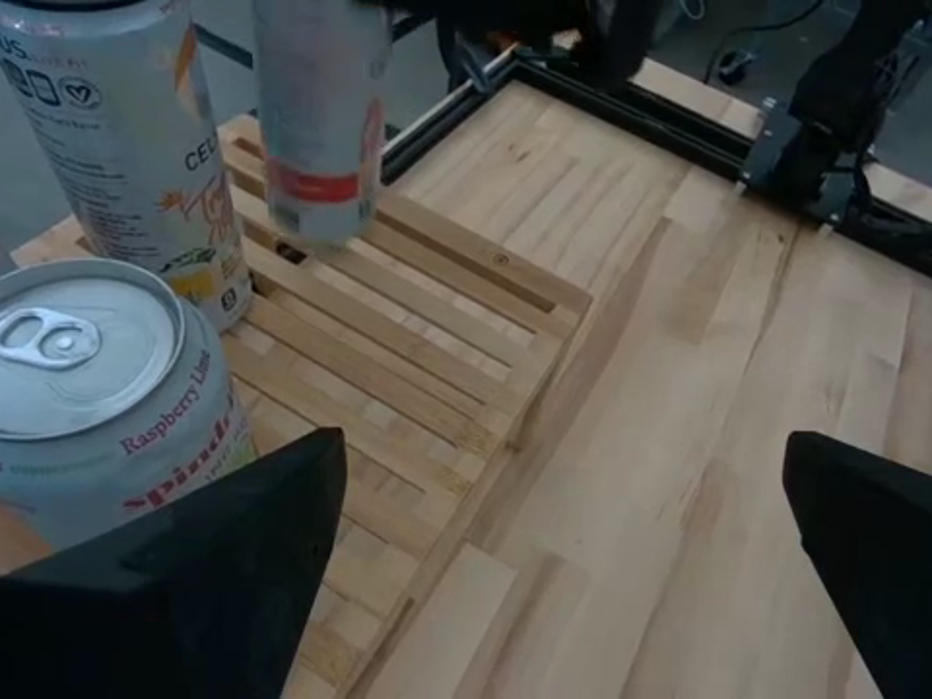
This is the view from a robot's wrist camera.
<question>how much further does the gripper need to advance to be level with the pink raspberry can seen at (80, 397)
Roughly is fine.</question>
<answer>about 4cm</answer>
<question>How far is the pink raspberry can seen at (80, 397) displaced sideways from the gripper fingers? Roughly is fine.</question>
<answer>left by 11cm</answer>
